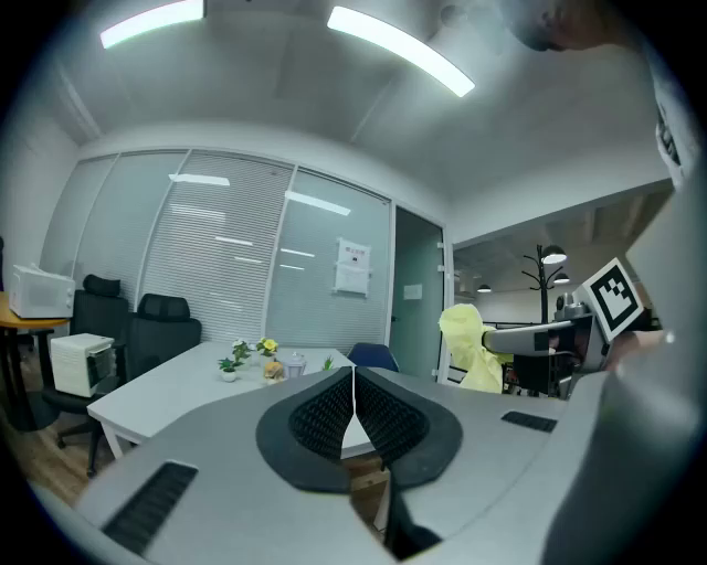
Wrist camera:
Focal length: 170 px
So how far is pixel 453,164 from pixel 381,156 in feet? Leave out the unit.
Answer: 3.8
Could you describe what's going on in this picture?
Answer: This is a wide, fisheye view of an office-like room, with a gripper's dark, textured jaws in the foreground. Behind them are a white table with small plants, black office chairs and a wall of glass panels with blinds. On the right, another gripper with a black-and-white square marker is next to some pale yellow material, and part of a person shows at the edge.
In terms of distance from the camera, does pixel 423,292 exceed the lamp at 293,363?
Answer: yes
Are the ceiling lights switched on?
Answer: Yes, the long ceiling lights are glowing.
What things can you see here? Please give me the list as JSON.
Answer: ["gripper jaws", "white table", "small potted plants", "black office chairs", "blue chair", "white microwave-like box", "round wooden table", "glass partition with blinds", "paper notices", "glass door", "ceiling lights", "black multi-armed stand", "pale yellow material", "black-and-white square marker"]
Ranking pixel 260,139 and pixel 394,185 by distance from the camera, which comes out farther?
Answer: pixel 394,185
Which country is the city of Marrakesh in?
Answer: Morocco
